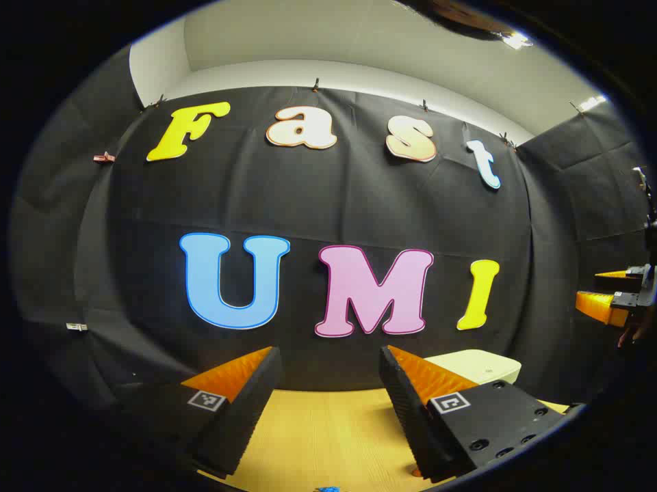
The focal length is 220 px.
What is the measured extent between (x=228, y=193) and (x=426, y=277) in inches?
27.48

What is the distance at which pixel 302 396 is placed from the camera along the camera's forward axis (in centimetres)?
60.1

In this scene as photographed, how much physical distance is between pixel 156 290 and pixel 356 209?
2.401 ft

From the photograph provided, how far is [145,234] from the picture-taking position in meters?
0.57

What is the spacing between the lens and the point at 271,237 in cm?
60.8

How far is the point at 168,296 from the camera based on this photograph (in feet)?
1.83

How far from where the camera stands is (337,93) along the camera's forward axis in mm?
696

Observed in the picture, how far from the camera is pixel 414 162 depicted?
68.8cm

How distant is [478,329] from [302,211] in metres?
0.83

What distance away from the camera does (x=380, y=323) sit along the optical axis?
0.64 metres

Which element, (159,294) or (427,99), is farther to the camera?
(427,99)

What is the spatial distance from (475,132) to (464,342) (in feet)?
3.41

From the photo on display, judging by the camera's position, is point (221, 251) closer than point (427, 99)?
Yes

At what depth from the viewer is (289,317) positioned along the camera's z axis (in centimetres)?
61.3

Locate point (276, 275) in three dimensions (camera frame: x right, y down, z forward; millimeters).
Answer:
(-147, 96, 605)

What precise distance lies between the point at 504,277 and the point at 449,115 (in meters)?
0.88

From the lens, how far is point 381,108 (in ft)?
2.30

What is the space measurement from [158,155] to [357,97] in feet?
2.76

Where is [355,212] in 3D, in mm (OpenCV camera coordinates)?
(82, -115, 654)

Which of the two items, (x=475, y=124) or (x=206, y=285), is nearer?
(x=206, y=285)

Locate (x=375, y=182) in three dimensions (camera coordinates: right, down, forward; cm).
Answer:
(15.0, -23.2, 66.8)
